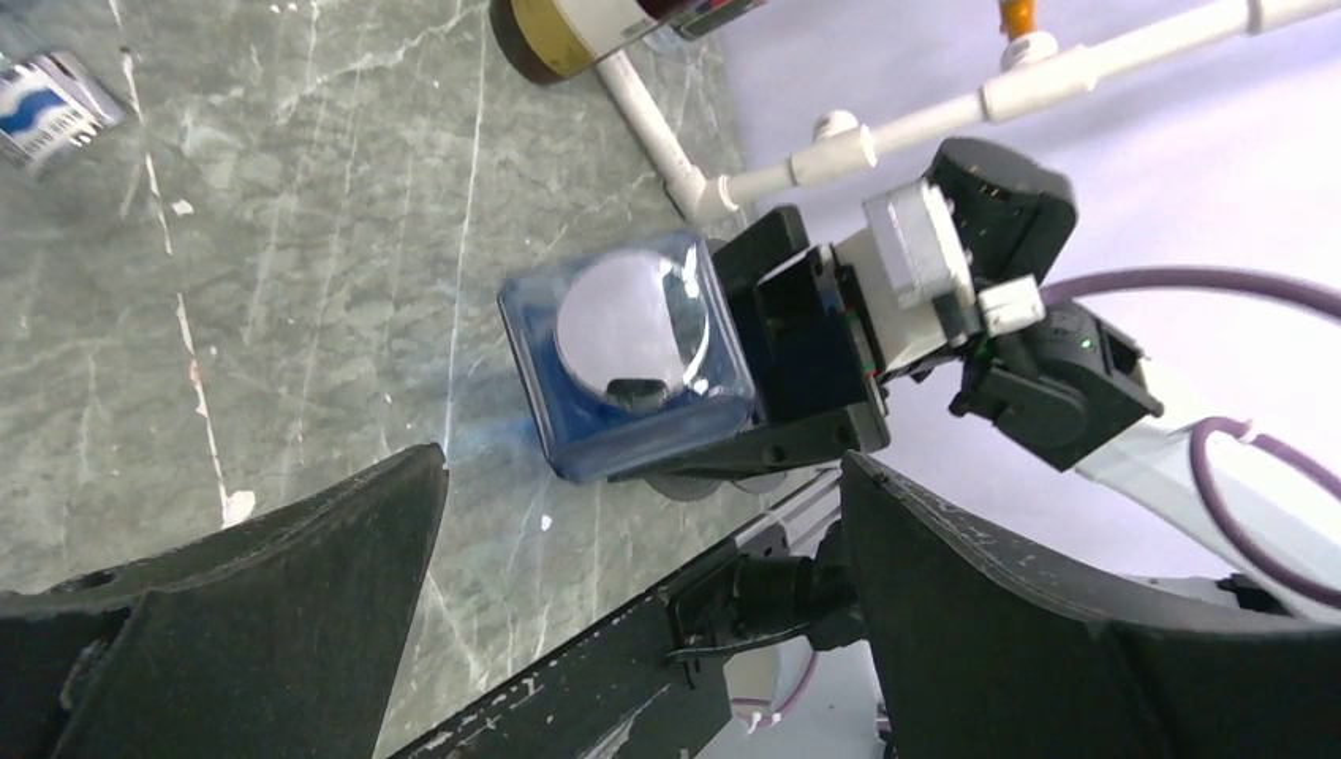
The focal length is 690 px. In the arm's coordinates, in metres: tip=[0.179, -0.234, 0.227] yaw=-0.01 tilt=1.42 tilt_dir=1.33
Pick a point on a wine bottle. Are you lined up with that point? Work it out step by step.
Wine bottle: at (555, 35)
Where the gripper would land, going straight down: (190, 546)
Gap right in the image ≈ 0.103 m
Gap up in the image ≈ 0.339 m
Image right, in the arm's axes = (cos(yaw), sin(yaw)) = (cos(-0.01), sin(-0.01)) = (1.000, -0.010)
Image up, in the arm's axes = (-sin(yaw), cos(yaw)) = (0.010, 1.000)
Move = gap right * image right + gap up * image up = 0.103 * (1.000, -0.010) + 0.339 * (0.010, 1.000) = (0.106, 0.338) m
Target = tip + move = (0.179, -0.234) + (0.106, 0.338) = (0.285, 0.104) m
Length of the move = sqrt(0.106^2 + 0.338^2) = 0.354 m
Lined up (within 0.02 m)? 0.354 >= 0.02, so no
